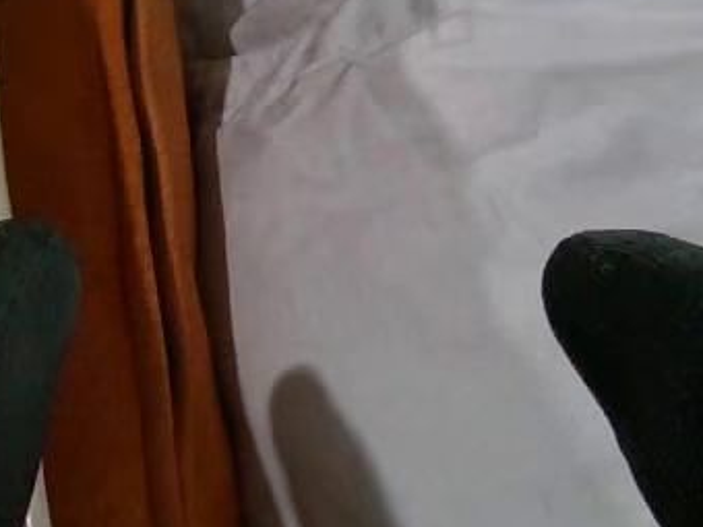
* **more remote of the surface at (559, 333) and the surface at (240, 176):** The surface at (240, 176).
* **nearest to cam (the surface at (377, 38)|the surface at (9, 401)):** The surface at (9, 401).
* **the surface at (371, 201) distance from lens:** 186 mm.
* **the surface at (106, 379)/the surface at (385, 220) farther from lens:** The surface at (385, 220).
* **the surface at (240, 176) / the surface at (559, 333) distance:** 115 mm.
